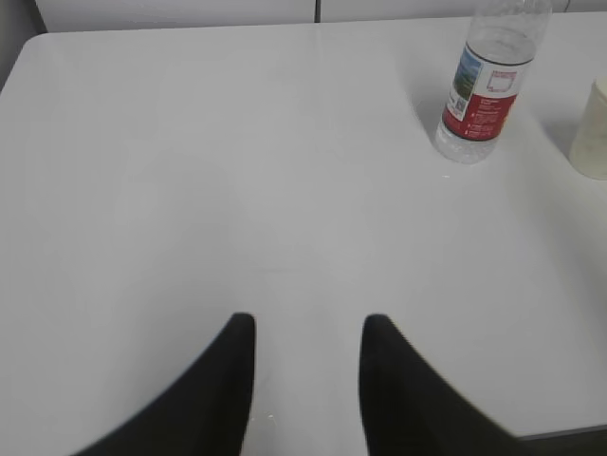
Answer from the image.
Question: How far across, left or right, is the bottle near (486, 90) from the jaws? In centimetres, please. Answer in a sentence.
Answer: I'd say 15.8 cm to the right.

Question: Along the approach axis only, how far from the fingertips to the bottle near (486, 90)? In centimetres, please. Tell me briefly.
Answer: About 33.0 cm along the axis.

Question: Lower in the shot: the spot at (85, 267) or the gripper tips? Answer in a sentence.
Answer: In the shot, the gripper tips appear lower than the spot at (85, 267).

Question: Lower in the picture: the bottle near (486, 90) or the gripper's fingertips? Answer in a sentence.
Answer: In the picture, the gripper's fingertips appear lower than the bottle near (486, 90).

